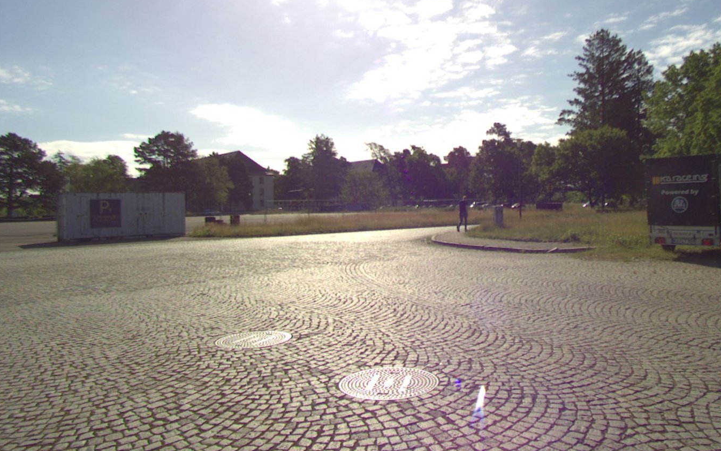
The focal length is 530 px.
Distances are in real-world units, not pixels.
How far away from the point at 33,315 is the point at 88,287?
9.08 feet

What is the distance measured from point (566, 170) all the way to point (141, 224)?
5724cm

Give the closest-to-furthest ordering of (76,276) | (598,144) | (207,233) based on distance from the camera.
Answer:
1. (76,276)
2. (207,233)
3. (598,144)

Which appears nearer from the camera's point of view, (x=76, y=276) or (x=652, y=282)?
(x=652, y=282)

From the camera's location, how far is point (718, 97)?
27.1m

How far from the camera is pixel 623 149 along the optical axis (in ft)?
213

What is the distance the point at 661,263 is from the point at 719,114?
23.9 metres

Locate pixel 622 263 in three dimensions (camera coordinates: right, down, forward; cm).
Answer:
(537, 76, 1054)

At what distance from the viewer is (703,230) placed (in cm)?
1139

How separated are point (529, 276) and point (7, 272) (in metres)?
12.2

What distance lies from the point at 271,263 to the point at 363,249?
417cm

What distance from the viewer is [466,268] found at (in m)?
10.9

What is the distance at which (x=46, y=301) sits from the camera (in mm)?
8795

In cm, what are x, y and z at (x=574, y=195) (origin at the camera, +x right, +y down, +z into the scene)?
(3150, -432, 7596)

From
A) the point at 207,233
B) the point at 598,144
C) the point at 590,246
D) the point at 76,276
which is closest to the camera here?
the point at 76,276

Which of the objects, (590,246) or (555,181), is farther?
(555,181)

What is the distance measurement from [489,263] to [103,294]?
24.2ft

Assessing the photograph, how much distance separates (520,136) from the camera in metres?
32.0

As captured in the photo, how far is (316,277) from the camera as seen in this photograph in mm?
10570

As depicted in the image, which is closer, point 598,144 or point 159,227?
point 159,227

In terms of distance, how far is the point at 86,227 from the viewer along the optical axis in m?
29.9

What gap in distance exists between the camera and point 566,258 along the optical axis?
11.6 metres

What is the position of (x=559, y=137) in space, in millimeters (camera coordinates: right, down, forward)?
(28140, -12024, 72937)
